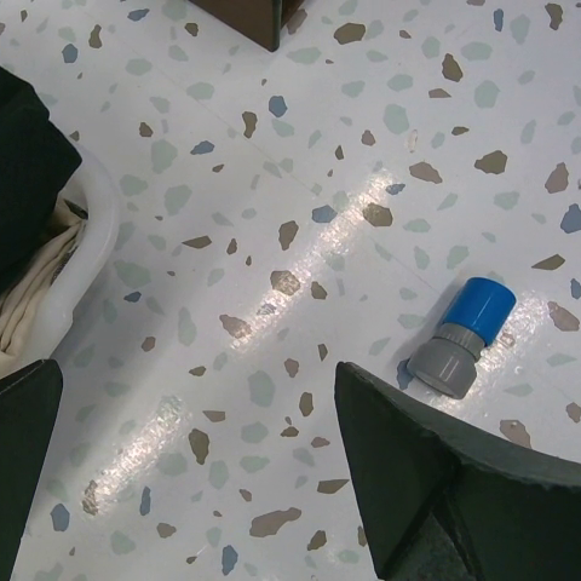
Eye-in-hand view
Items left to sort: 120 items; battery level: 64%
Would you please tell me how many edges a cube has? Twelve edges
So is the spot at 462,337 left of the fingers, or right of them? right
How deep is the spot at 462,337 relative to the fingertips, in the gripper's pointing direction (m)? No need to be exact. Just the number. 0.07
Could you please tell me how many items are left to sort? There are 120 items left to sort.
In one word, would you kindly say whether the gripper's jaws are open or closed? Open
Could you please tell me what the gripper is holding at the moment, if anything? Nothing
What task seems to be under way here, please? Possibly picking up a small object
